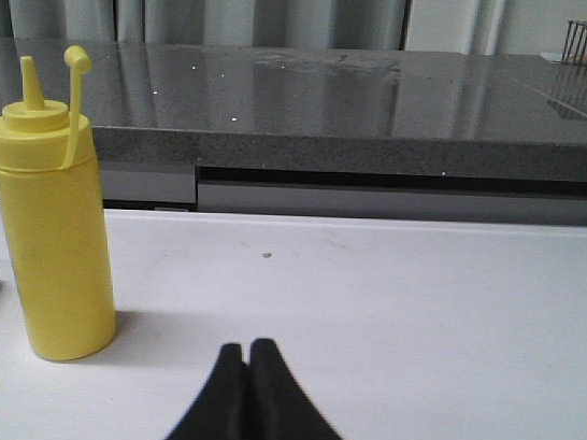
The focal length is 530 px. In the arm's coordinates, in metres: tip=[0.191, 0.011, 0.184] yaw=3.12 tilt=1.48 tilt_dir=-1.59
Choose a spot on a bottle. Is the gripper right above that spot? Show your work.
Bottle: at (41, 147)
Spot straight below the gripper: below the image
Gap right in the image ≈ -0.121 m
Gap up in the image ≈ 0.201 m
Image right, in the arm's axes = (cos(yaw), sin(yaw)) = (cos(3.12), sin(3.12)) = (-1.000, 0.022)
Image up, in the arm's axes = (-sin(yaw), cos(yaw)) = (-0.022, -1.000)
Move = gap right × image right + gap up × image up = -0.121 × (-1.000, 0.022) + 0.201 × (-0.022, -1.000) = (0.117, -0.204) m
New position = tip + move = (0.191, 0.011) + (0.117, -0.204) = (0.308, -0.193) m
Distance to move = √(0.117² + (-0.204)²) = 0.235 m
Lined up (within 0.02 m)? 0.235 ≥ 0.02, so no
